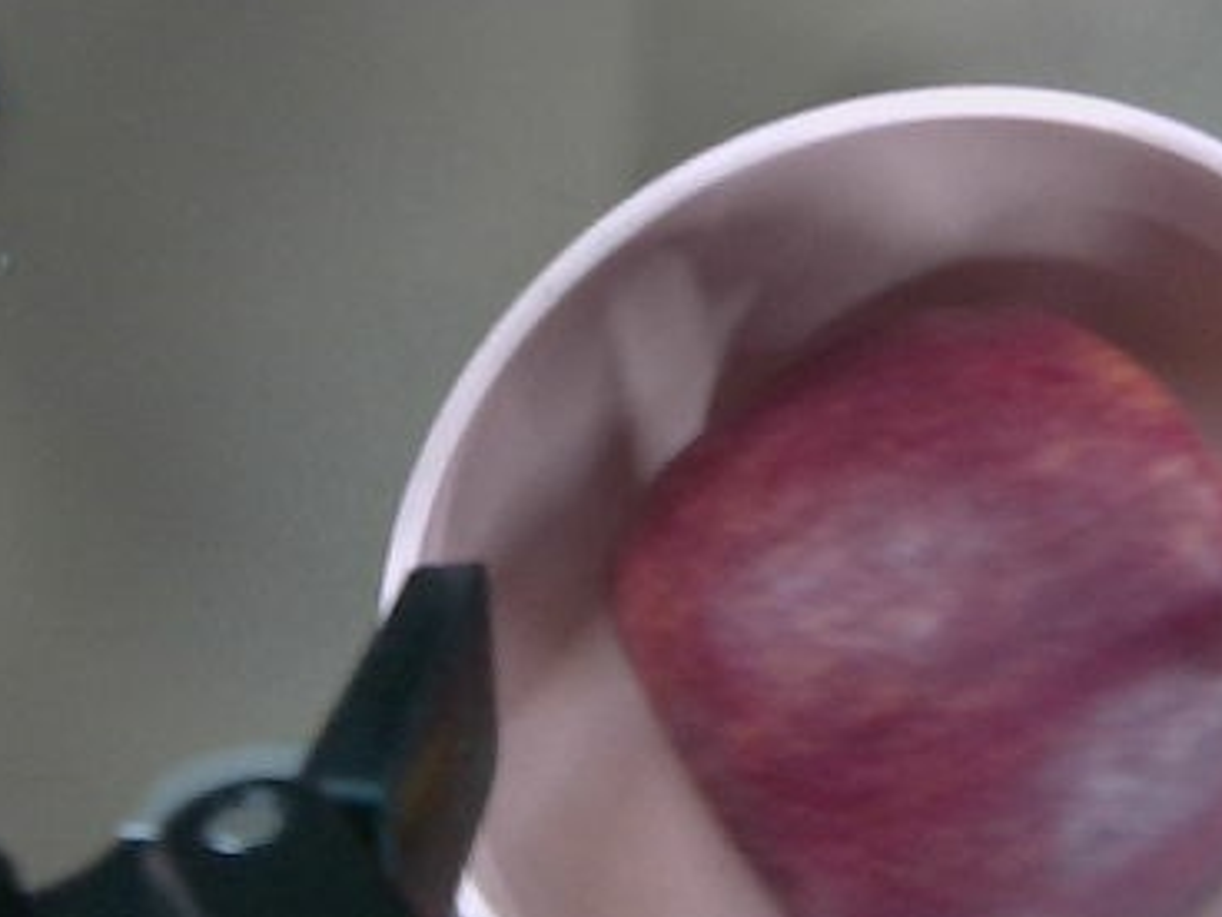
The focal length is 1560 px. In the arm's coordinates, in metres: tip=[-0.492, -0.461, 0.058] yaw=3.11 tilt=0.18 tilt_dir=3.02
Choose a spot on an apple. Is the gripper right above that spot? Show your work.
Apple: pixel (981, 656)
Going straight down, the gripper lands at: (900, 590)
Error right in the picture: about 0.008 m
Error up in the picture: about -0.008 m
Picture right, in the arm's axes = (cos(yaw), sin(yaw)) = (cos(3.11), sin(3.11)) = (-1.000, 0.032)
Picture up, in the arm's axes = (-sin(yaw), cos(yaw)) = (-0.032, -1.000)
Move = error right * picture right + error up * picture up = 0.008 * (-1.000, 0.032) + (-0.008) * (-0.032, -1.000) = (-0.008, 0.008) m
New position = tip + move = (-0.492, -0.461) + (-0.008, 0.008) = (-0.500, -0.453) m
Length of the move = sqrt((-0.008)^2 + 0.008^2) = 0.011 m
Lined up (within 0.02 m)? 0.011 < 0.02, so yes
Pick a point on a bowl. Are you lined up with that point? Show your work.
Bowl: pixel (1104, 214)
Going straight down, the gripper lands at: (900, 590)
Error right in the picture: about 0.032 m
Error up in the picture: about 0.034 m
Picture right, in the arm's axes = (cos(yaw), sin(yaw)) = (cos(3.11), sin(3.11)) = (-1.000, 0.032)
Picture up, in the arm's axes = (-sin(yaw), cos(yaw)) = (-0.032, -1.000)
Move = error right * picture right + error up * picture up = 0.032 * (-1.000, 0.032) + 0.034 * (-0.032, -1.000) = (-0.033, -0.033) m
New position = tip + move = (-0.492, -0.461) + (-0.033, -0.033) = (-0.525, -0.494) m
Length of the move = sqrt((-0.033)^2 + (-0.033)^2) = 0.047 m
Lined up (within 0.02 m)? 0.047 >= 0.02, so no
